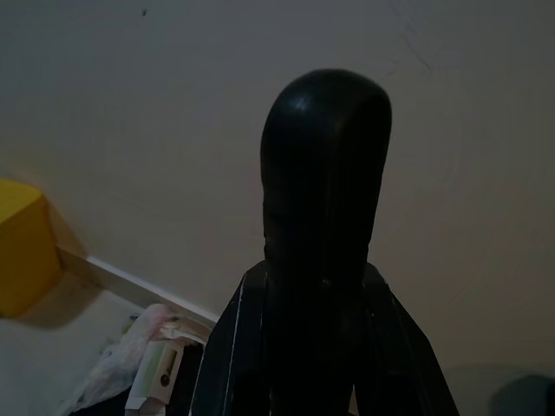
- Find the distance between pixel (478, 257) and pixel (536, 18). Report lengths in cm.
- 24.9 centimetres
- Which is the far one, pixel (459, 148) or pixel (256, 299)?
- Pixel (459, 148)
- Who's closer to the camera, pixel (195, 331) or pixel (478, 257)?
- Pixel (478, 257)
